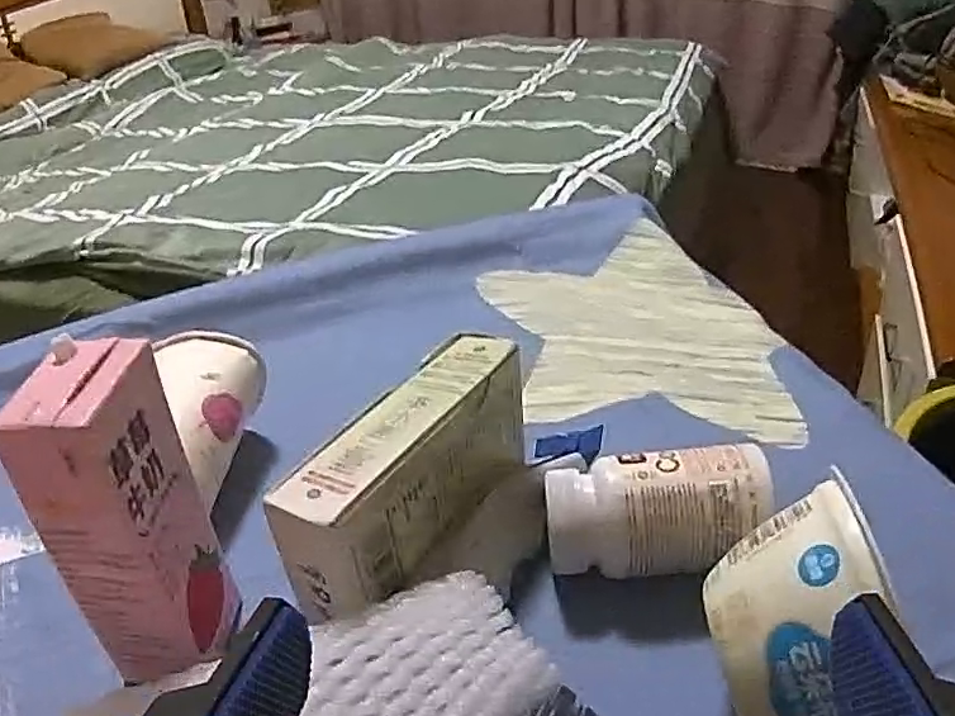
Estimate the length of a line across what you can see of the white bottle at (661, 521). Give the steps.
Physical size ≈ 4.6 cm
Endpoints: (655, 451), (666, 576)
Apparent size = √((666 − 655)² + (576 − 451)²) = 125 px
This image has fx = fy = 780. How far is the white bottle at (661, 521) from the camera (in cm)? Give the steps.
Depth = focal length × physical size ÷ apparent size = 780 × 4.6 ÷ 125 = 28.7 cm
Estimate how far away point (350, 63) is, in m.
2.015
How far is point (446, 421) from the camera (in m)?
0.265
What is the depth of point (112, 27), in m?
2.126
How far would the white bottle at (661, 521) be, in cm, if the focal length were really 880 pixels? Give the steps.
Depth = focal length × physical size ÷ apparent size = 880 × 4.6 ÷ 125 = 32.4 cm
